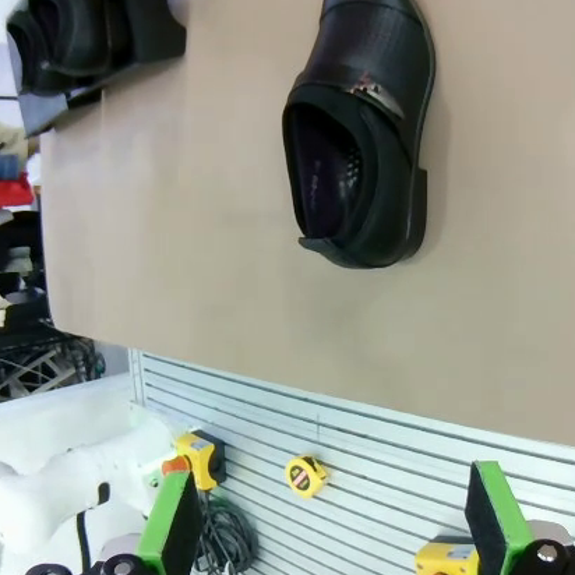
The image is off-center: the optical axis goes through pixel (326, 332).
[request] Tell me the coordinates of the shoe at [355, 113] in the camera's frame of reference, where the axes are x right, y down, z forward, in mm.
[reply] (20, -144, 314)
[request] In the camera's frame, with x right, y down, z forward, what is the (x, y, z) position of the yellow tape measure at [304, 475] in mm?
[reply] (-29, 205, 701)
